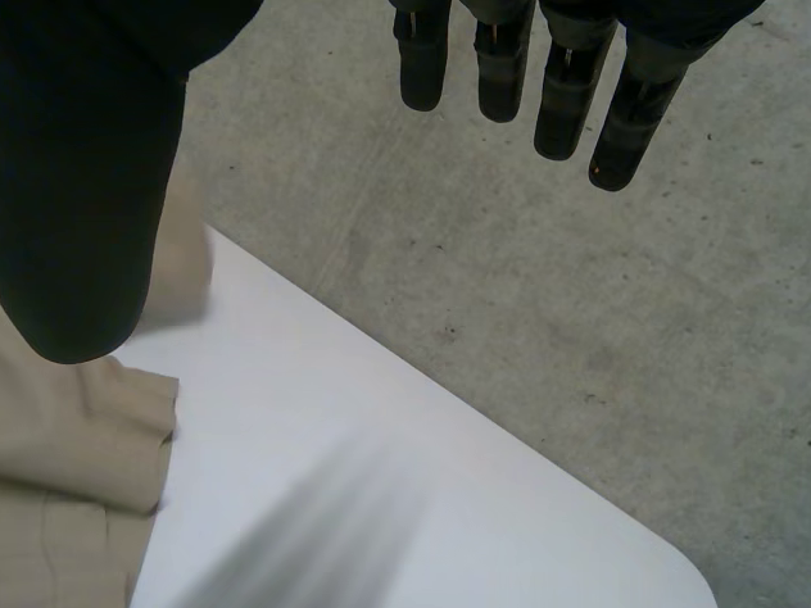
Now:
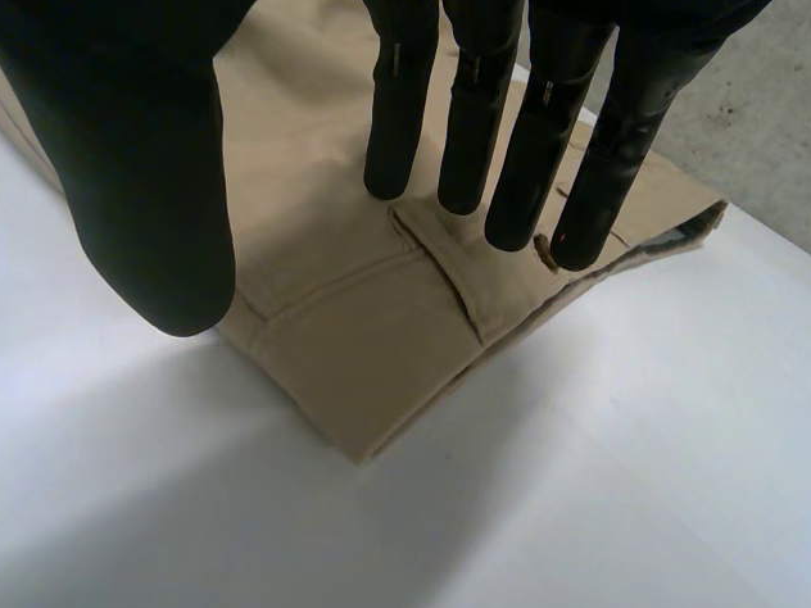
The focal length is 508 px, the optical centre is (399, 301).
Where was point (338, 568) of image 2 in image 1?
out of view
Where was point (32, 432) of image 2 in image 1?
out of view
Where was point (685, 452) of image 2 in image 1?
out of view
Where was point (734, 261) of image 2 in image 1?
[454, 507]
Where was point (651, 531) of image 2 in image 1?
out of view
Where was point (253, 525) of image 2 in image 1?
out of view
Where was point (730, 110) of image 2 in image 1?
[452, 330]
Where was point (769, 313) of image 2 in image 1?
[474, 575]
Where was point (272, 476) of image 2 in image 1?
out of view
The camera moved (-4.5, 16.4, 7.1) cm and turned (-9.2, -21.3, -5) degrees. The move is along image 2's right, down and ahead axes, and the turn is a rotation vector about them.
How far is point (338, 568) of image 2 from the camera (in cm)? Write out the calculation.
Same point in image 1: out of view, so can't triangulate
Depth by eye ≈ 10.9 cm
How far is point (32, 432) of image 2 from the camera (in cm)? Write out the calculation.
Same point in image 1: out of view, so can't triangulate
Depth by eye ≈ 11.0 cm
